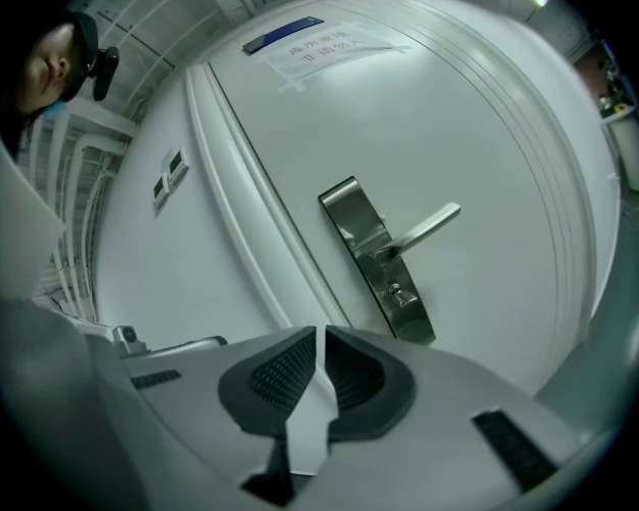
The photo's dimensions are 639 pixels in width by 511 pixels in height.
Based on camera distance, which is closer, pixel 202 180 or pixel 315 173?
pixel 315 173

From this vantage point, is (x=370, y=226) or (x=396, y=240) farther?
(x=370, y=226)

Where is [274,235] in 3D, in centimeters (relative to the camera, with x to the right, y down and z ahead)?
(-7.9, -3.6, 26.5)

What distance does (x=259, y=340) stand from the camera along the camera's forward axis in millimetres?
81

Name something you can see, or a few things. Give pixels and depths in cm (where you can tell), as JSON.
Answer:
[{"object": "lock plate", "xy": [378, 260]}, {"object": "small key", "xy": [400, 295], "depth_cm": 23.1}]

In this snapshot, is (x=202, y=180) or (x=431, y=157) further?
(x=202, y=180)

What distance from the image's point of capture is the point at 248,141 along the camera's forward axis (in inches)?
10.57

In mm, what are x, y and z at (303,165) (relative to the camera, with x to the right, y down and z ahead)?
(-28, -160, 250)

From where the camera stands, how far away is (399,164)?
0.218 m

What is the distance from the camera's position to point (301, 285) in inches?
10.39

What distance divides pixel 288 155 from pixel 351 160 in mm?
117

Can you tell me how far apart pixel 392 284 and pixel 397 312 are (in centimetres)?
5.2

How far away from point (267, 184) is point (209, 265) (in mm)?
227

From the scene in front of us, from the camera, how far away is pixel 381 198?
23.0 centimetres

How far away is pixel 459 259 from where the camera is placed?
0.698 ft

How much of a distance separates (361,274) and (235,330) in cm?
31.0

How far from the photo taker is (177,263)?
34.1 cm

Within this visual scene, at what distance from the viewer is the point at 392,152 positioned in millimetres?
218
